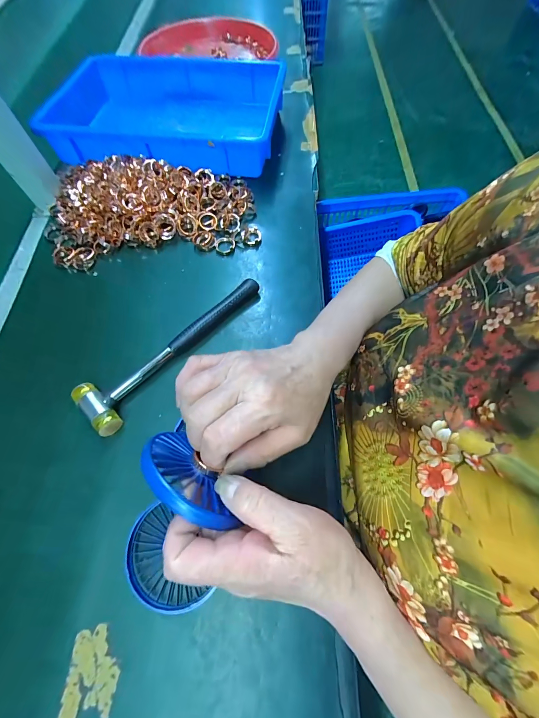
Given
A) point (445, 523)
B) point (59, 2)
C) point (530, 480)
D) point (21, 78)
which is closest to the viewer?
point (530, 480)

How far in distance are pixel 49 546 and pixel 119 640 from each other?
0.103m

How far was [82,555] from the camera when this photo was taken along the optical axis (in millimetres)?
274

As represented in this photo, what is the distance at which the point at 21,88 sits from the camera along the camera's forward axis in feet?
4.142

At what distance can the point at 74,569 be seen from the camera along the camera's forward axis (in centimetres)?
27.0

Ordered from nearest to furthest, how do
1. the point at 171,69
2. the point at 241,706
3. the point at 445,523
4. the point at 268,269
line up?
the point at 445,523 < the point at 241,706 < the point at 268,269 < the point at 171,69

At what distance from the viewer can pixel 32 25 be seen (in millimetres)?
1041

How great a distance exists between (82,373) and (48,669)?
0.276 metres

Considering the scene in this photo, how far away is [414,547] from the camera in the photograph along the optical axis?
18.2cm

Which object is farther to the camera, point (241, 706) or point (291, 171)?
point (291, 171)

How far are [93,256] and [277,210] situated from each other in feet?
0.883

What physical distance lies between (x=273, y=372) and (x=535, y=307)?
6.05 inches

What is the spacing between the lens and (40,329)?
383mm

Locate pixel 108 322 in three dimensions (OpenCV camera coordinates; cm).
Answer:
(-21.5, -4.9, 39.7)

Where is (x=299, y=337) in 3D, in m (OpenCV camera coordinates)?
(0.027, -0.019, 0.259)

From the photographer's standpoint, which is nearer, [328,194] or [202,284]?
[202,284]

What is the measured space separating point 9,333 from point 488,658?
52.3 centimetres

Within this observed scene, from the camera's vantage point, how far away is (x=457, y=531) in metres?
0.165

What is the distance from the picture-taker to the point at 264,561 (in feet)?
0.528

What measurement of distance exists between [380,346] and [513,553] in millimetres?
145

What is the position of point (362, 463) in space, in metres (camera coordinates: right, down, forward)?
(0.075, 0.085, 0.241)

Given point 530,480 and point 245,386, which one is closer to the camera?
point 530,480

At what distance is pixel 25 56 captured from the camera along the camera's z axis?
114.4 cm
